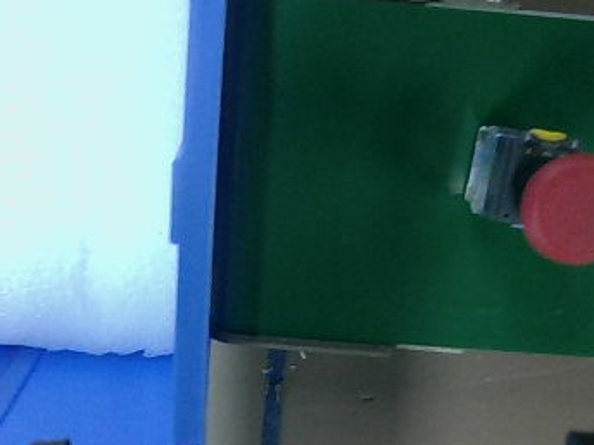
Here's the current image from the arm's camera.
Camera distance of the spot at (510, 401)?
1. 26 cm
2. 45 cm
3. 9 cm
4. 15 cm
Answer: 2
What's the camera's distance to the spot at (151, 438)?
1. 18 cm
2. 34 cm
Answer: 2
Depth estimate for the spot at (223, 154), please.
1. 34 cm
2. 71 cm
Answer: 1
